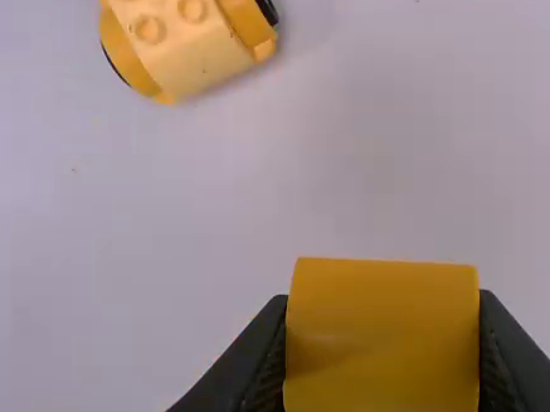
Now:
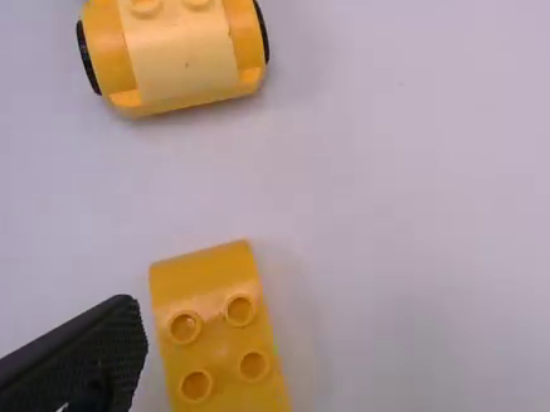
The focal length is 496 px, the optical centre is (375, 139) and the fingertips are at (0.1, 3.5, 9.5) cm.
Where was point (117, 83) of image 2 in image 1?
[149, 90]
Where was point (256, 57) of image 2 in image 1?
[261, 29]
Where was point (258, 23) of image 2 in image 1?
out of view
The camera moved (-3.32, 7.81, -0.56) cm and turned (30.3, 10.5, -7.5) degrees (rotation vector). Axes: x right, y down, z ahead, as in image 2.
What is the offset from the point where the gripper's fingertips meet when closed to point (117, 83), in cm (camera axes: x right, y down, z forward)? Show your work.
Same point in image 1: (149, 90)
Lens distortion: small
Without the rotation = (149, 90) rotated by (-30.3, -10.5, 7.5) degrees = (-8, 333)
Shift in y = 333 - 83 = 250 px
Pixels from centre = 333 - 139 = 194 px
Depth = (focal length * move down - pixels from centre * move ahead) / shift = (496 * 7.81 - 194 * (-0.56)) / 250 = (3873.76 - (-108.64)) / 250 = 3982.4 / 250 = 15.9 cm
Right of the camera = (x - centre x) * depth / focal length = (117 - 375) * 15.9 / 496 = -8.3 cm
Down from the camera = (y - centre y) * depth / focal length = (83 - 139) * 15.9 / 496 = -1.8 cm
Offset = (right, down, depth) - fingertips = (-8.3, -1.8, 15.9) - (0.1, 3.5, 9.5) = (-8.4, -5.3, 6.4) cm
Between the fingers? no
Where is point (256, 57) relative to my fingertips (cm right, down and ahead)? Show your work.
Same point in image 1: (261, 29)
Lens distortion: small
Without the rotation = (261, 29) rotated by (-30.3, -10.5, 7.5) degrees = (154, 278)
Shift in y = 278 - 57 = 221 px
Pixels from centre = 278 - 139 = 139 px
Depth = (focal length * move down - pixels from centre * move ahead) / shift = (496 * 7.81 - 139 * (-0.56)) / 221 = (3873.76 - (-77.84)) / 221 = 3951.6 / 221 = 17.9 cm
Right of the camera = (x - centre x) * depth / focal length = (256 - 375) * 17.9 / 496 = -4.3 cm
Down from the camera = (y - centre y) * depth / focal length = (57 - 139) * 17.9 / 496 = -3.0 cm
Offset = (right, down, depth) - fingertips = (-4.3, -3.0, 17.9) - (0.1, 3.5, 9.5) = (-4.4, -6.5, 8.4) cm
Between the fingers? no
